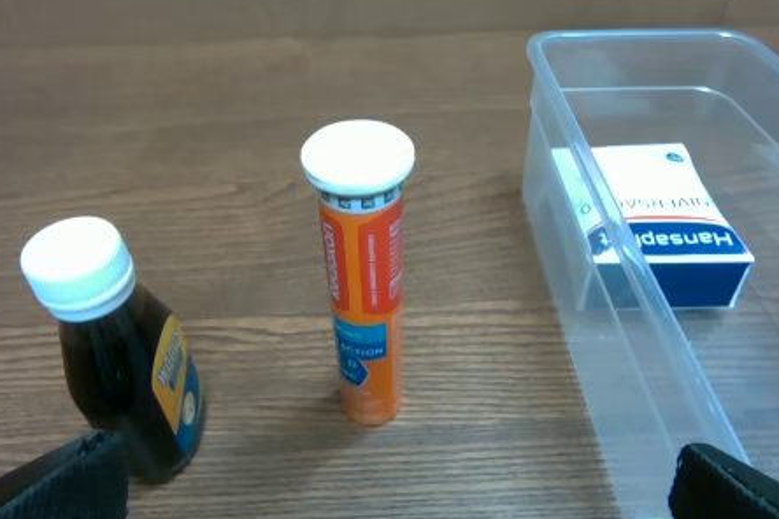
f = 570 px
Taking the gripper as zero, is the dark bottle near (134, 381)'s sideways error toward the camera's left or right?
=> left
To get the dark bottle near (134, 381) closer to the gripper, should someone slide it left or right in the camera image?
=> right
